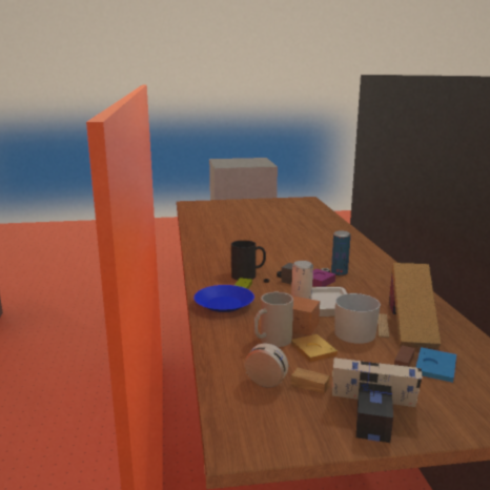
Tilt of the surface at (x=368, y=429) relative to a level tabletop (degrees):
90
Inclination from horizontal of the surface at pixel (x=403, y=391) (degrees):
69
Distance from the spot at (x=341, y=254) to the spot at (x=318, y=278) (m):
0.118
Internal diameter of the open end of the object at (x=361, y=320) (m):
0.101
